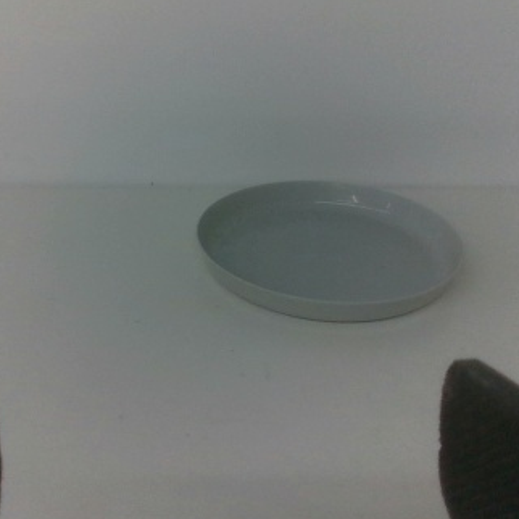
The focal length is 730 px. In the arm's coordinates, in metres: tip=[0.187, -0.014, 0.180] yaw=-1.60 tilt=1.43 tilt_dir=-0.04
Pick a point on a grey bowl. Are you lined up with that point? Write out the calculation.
Grey bowl: pixel (331, 247)
Going straight down, the gripper lands: below the image
Error right in the image ≈ 0.108 m
Error up in the image ≈ 0.375 m
Image right, in the arm's axes = (cos(yaw), sin(yaw)) = (cos(-1.60), sin(-1.60)) = (-0.029, -1.000)
Image up, in the arm's axes = (-sin(yaw), cos(yaw)) = (1.000, -0.029)
Move = error right × image right + error up × image up = 0.108 × (-0.029, -1.000) + 0.375 × (1.000, -0.029) = (0.372, -0.119) m
New position = tip + move = (0.187, -0.014) + (0.372, -0.119) = (0.559, -0.133) m
Length of the move = √(0.372² + (-0.119)²) = 0.391 m
Lined up (within 0.02 m)? 0.391 ≥ 0.02, so no
